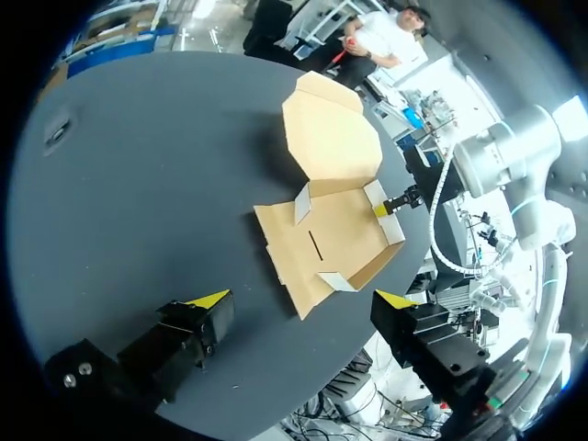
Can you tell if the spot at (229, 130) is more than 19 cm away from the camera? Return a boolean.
true

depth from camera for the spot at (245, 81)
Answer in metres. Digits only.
0.310

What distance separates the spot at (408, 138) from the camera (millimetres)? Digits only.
3303

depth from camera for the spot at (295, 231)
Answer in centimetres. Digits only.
25.8

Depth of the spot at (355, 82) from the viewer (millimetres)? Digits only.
928

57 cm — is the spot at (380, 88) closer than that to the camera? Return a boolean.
false

